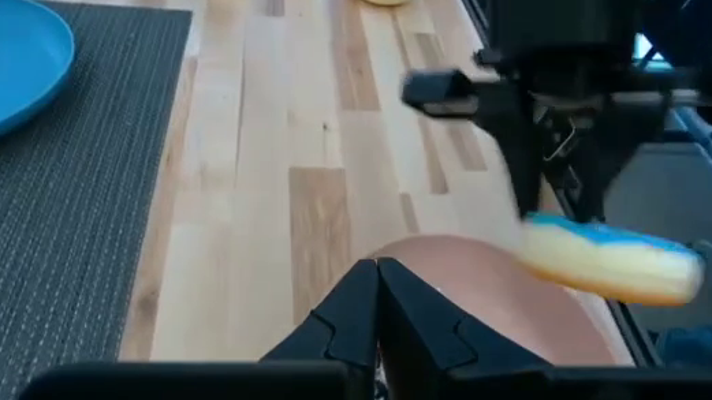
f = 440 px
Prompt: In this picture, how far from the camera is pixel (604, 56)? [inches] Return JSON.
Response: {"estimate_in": 8.2}

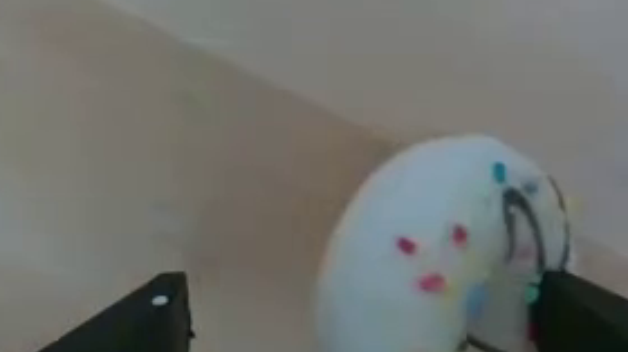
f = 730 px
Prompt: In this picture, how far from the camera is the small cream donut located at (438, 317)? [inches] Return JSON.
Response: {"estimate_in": 4.2}

